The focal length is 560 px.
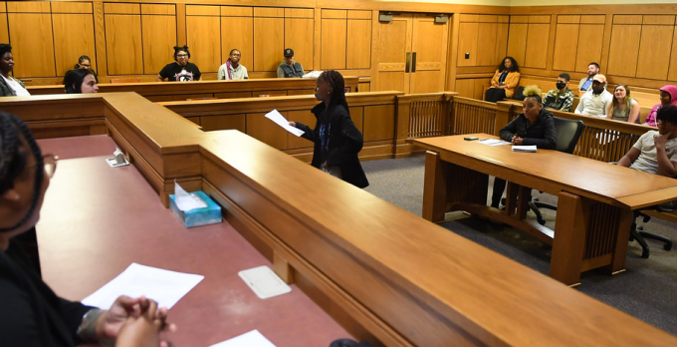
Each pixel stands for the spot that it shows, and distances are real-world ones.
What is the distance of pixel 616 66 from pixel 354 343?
35.6 feet

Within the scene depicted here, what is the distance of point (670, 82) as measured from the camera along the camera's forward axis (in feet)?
32.2

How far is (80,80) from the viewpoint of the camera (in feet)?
16.1

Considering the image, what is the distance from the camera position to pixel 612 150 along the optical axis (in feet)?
19.5

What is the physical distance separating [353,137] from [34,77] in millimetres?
6921

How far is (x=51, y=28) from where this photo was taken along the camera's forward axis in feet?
28.4

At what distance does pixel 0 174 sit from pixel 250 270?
1.20m

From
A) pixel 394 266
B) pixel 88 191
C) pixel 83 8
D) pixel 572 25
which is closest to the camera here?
pixel 394 266

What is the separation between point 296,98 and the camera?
6.97 m

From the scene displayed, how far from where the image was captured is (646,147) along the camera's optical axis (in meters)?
4.78

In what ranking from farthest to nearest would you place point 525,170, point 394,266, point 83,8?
point 83,8 > point 525,170 > point 394,266

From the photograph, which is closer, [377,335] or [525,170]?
[377,335]

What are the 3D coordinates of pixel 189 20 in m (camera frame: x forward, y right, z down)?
(9.62, -2.55, -2.62)

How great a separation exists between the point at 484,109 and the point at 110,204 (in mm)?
5760

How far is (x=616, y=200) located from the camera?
3.46 metres

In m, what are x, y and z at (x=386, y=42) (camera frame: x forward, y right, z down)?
(11.72, 1.01, -2.74)

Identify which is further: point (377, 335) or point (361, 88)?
point (361, 88)

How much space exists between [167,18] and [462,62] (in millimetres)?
6552

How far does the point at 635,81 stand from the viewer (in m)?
10.4

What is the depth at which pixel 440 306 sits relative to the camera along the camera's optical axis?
4.12 ft

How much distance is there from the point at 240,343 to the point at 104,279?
73 cm

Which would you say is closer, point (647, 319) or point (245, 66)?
point (647, 319)

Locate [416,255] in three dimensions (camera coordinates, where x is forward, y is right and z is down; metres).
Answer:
(1.49, 0.21, 0.22)
